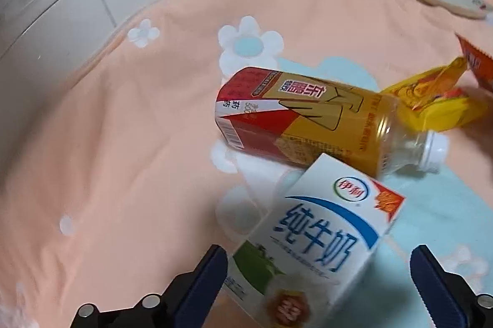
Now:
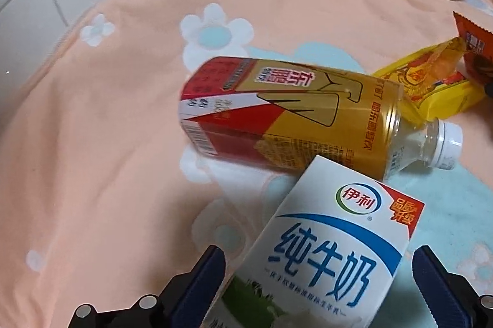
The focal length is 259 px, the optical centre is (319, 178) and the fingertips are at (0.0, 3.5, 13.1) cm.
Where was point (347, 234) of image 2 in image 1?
[338, 215]
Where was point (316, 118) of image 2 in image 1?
[323, 123]
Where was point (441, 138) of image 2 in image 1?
[428, 145]
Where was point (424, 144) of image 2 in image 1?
[415, 150]
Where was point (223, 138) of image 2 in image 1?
[250, 135]
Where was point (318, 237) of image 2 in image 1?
[315, 215]
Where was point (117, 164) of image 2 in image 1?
[154, 150]
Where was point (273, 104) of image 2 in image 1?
[291, 110]
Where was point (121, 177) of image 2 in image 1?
[157, 161]
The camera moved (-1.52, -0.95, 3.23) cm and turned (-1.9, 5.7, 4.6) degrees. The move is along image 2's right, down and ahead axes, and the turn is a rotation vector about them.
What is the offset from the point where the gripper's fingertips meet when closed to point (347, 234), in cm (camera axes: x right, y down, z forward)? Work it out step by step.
Match in image 1: (338, 215)
Lens distortion: small
Without the rotation = (338, 215) rotated by (1.9, -5.7, -4.6) degrees = (315, 206)
Parallax in x = 315 - 347 = -32 px
Pixels from centre = 315 - 319 = -4 px
Depth = (focal length * move right - pixels from centre * move ahead) / parallax = (259 * (-1.52) - (-4) * 3.23) / (-32) = (-393.68 - (-12.92)) / (-32) = -380.76 / (-32) = 11.9 cm
Right of the camera = (x - centre x) * depth / focal length = (347 - 319) * 11.9 / 259 = 1.3 cm
Down from the camera = (y - centre y) * depth / focal length = (234 - 178) * 11.9 / 259 = 2.6 cm
Offset = (right, down, depth) - fingertips = (1.3, 2.6, 11.9) - (0.0, 3.5, 13.1) = (1.3, -0.9, -1.2) cm
Between the fingers? maybe
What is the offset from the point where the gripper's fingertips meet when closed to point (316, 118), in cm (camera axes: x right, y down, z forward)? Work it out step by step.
Match in image 1: (323, 123)
Lens distortion: small
Without the rotation = (323, 123) rotated by (1.9, -5.7, -4.6) degrees = (292, 115)
Parallax in x = 292 - 316 = -24 px
Pixels from centre = 292 - 319 = -27 px
Depth = (focal length * move right - pixels from centre * move ahead) / parallax = (259 * (-1.52) - (-27) * 3.23) / (-24) = (-393.68 - (-87.21)) / (-24) = -306.47 / (-24) = 12.8 cm
Right of the camera = (x - centre x) * depth / focal length = (316 - 319) * 12.8 / 259 = -0.1 cm
Down from the camera = (y - centre y) * depth / focal length = (118 - 178) * 12.8 / 259 = -3.0 cm
Offset = (right, down, depth) - fingertips = (-0.1, -3.0, 12.8) - (0.0, 3.5, 13.1) = (-0.1, -6.5, -0.3) cm
Between the fingers? no
